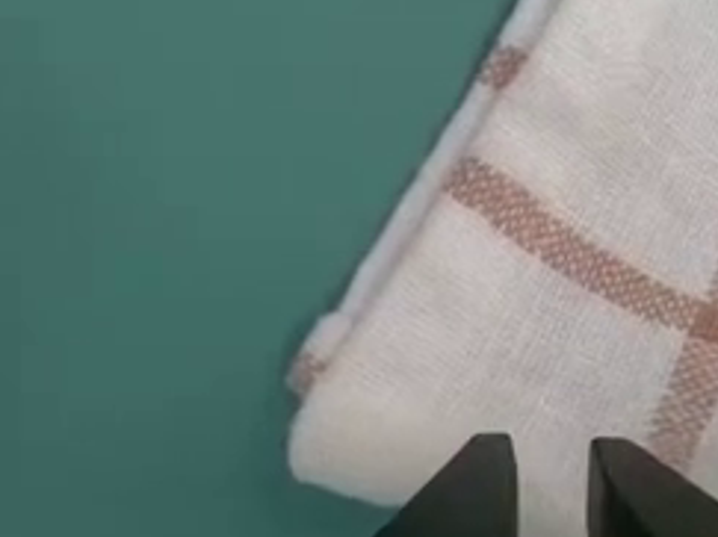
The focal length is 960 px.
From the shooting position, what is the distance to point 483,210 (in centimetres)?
14.1

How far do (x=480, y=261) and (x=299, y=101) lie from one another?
3.5 cm

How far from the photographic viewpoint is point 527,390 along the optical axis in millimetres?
139

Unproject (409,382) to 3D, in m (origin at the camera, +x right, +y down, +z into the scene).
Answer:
(0.008, 0.017, 0.138)

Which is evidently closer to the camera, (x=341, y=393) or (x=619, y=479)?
(x=619, y=479)

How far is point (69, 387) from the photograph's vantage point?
14.0 cm

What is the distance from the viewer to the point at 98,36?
0.459ft

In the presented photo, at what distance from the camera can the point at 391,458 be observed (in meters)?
0.138

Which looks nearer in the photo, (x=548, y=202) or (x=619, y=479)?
(x=619, y=479)

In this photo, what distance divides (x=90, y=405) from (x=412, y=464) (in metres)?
0.047

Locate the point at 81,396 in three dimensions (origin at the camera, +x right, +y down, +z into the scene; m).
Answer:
(-0.039, 0.019, 0.140)

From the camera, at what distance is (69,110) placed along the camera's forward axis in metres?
0.140

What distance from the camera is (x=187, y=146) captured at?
0.142 m

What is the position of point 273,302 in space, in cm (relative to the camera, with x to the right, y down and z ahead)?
(-1.2, 0.5, 14.4)

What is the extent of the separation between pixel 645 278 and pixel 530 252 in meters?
0.018

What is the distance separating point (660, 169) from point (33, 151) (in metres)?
0.091

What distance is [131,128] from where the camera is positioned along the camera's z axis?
5.54 inches

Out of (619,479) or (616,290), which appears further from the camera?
(616,290)

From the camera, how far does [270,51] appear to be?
143mm

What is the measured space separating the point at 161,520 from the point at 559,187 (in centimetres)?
7.6
